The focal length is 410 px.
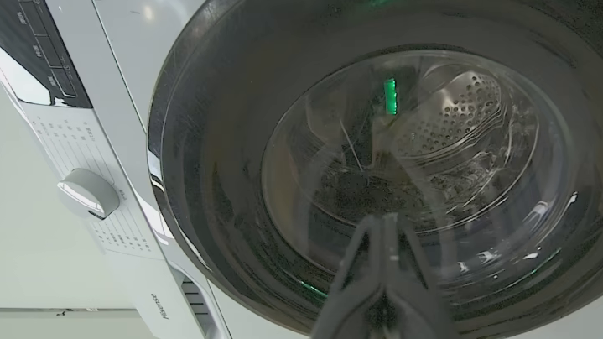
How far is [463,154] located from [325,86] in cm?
17.3

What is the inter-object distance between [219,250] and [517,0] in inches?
13.48

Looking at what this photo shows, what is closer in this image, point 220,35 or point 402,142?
point 220,35

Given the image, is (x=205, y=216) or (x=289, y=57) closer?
(x=289, y=57)

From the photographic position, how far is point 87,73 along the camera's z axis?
0.417 metres

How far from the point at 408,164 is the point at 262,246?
0.580ft

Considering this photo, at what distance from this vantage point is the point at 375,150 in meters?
0.422

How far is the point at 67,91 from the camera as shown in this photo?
0.432 m

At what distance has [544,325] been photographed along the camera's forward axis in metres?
0.434

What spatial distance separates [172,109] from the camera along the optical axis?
35.4cm

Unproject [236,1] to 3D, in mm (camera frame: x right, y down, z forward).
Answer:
(-43, -115, 307)

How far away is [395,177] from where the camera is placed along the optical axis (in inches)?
17.32

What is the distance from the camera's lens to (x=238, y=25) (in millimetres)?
303

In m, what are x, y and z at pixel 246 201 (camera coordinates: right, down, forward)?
(-0.051, 0.031, 0.409)

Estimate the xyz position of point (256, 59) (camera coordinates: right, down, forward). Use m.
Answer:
(-0.030, -0.077, 0.311)

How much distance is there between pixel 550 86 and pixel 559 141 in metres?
0.063

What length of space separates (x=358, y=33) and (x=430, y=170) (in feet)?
0.645

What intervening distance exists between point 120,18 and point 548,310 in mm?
507

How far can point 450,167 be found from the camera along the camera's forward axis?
42.5 cm

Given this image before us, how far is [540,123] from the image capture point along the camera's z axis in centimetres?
33.3
